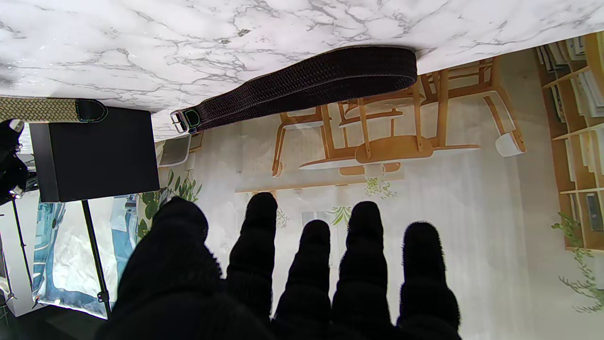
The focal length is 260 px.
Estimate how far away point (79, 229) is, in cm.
162.1
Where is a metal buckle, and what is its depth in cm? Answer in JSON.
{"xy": [179, 122], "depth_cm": 48.8}
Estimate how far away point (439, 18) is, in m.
0.247
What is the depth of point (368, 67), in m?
0.292
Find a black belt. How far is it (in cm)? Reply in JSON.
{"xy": [357, 71], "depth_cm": 29.2}
